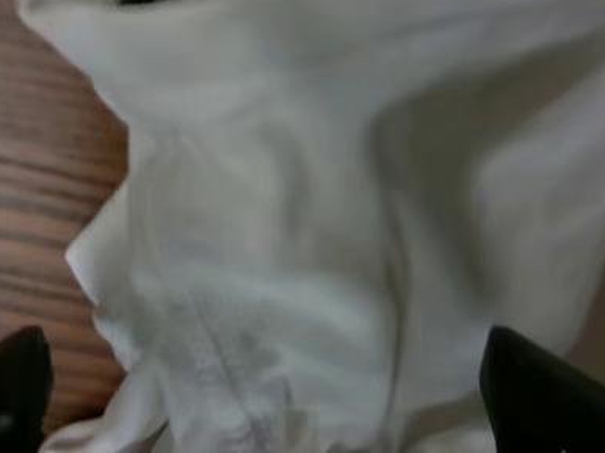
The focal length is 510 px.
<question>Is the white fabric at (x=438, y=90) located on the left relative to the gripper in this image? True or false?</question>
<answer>False</answer>
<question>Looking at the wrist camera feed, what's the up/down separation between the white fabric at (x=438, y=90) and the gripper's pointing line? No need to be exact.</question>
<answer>4cm up</answer>
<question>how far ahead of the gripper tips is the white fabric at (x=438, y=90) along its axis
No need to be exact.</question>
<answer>3cm</answer>
